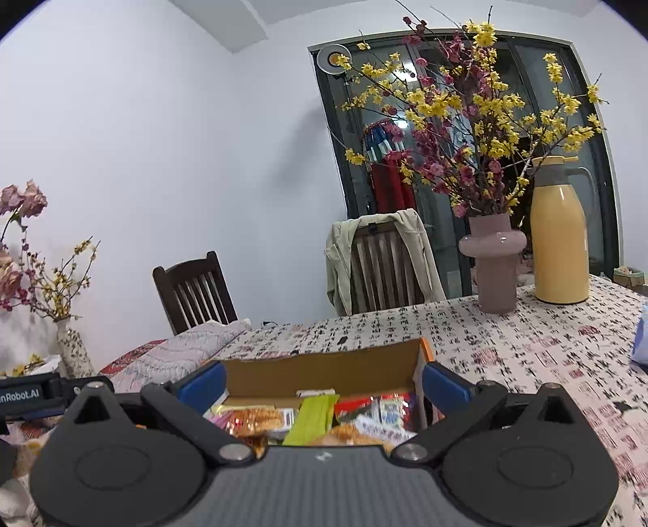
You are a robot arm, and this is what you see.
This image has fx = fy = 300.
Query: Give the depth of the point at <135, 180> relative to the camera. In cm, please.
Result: 90.0
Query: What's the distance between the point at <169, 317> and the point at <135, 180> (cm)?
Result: 53.4
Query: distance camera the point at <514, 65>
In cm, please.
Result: 176.8
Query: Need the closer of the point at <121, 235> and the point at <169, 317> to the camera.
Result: point at <121, 235>
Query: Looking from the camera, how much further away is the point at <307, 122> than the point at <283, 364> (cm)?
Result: 144.0
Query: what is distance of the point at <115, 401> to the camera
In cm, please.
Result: 6.5
